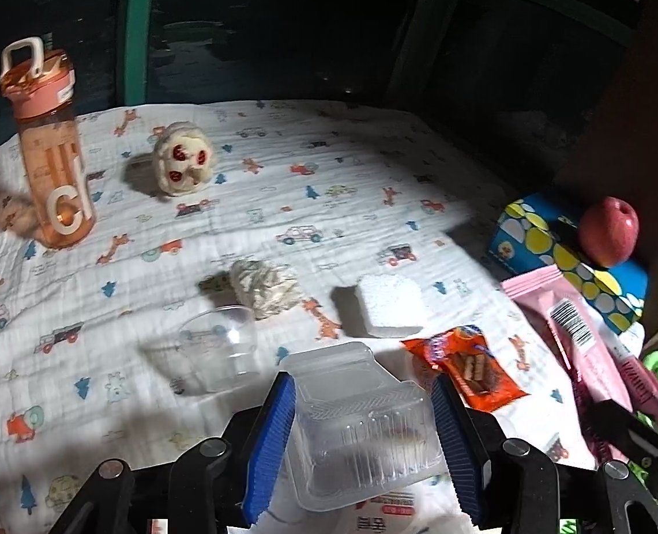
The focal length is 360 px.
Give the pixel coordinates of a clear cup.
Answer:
(218, 350)

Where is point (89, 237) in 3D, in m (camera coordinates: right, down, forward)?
(-0.280, -0.040, 0.346)

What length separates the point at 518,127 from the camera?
0.63 meters

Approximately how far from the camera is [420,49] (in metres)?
0.72

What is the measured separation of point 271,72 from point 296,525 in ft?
2.26

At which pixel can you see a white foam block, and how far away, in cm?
[385,307], 32.6 cm

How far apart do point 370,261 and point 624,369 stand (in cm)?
29.4

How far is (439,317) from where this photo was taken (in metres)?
0.36

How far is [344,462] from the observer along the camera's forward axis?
0.10m

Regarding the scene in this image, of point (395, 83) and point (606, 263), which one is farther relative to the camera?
point (395, 83)

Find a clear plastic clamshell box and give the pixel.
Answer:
(362,436)

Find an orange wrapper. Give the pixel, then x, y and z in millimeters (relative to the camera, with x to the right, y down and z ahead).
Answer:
(469,376), at (106, 83, 247)

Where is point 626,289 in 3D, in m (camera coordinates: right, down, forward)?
(0.366, 0.021, 0.325)

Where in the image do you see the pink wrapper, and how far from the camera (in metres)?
(581, 339), 0.141 metres

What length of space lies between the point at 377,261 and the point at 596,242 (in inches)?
10.53

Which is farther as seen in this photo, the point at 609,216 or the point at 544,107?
the point at 544,107

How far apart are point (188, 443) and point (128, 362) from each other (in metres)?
0.09

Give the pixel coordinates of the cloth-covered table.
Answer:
(16,304)

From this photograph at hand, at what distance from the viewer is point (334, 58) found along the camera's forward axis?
0.65m

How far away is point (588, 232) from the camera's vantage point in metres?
0.34

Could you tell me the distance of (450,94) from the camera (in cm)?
73.8

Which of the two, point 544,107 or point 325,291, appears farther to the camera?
point 544,107

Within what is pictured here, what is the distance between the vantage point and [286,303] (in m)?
0.31
